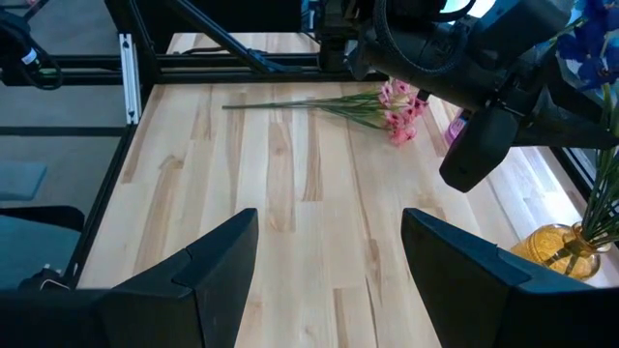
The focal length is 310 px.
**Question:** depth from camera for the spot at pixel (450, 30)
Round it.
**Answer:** 10 in

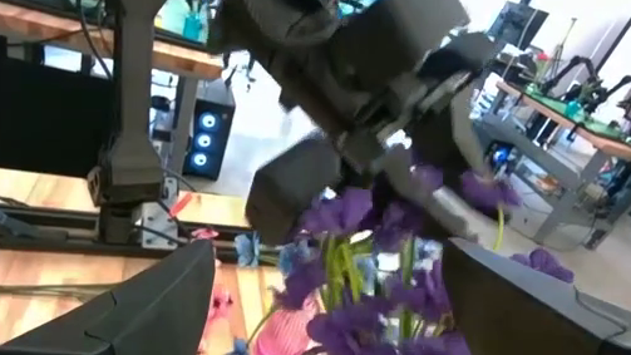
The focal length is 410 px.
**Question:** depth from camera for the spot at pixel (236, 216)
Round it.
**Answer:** 29 in

